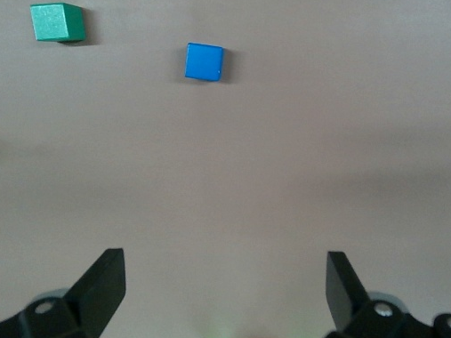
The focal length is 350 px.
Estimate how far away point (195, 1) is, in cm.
51.7
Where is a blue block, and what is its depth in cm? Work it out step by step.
Position in the image: (203, 65)
Edges: (186, 60), (222, 64)
Size in the image = sqrt((222 - 186)**2 + (64 - 60)**2) = 36 px
Physical size ~ 5.2 cm
Distance = focal length * physical size / size in the image = 350 * 5.2 / 36 = 50.6 cm
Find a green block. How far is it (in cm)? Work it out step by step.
Position in the image: (59, 20)
Edges: (57, 3), (57, 41)
Size in the image = 41 - 3 = 38 px
Physical size ~ 5.4 cm
Distance = focal length * physical size / size in the image = 350 * 5.4 / 38 = 49.7 cm
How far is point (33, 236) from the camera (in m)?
0.594
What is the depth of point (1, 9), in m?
0.525
